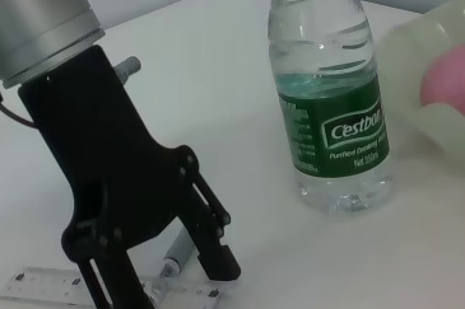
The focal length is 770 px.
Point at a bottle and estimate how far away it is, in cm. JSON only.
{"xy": [322, 48], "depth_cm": 42.8}
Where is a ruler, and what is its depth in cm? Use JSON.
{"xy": [54, 286], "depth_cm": 47.8}
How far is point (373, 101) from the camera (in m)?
0.44
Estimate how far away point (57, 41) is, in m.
0.35
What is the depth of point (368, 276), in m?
0.41
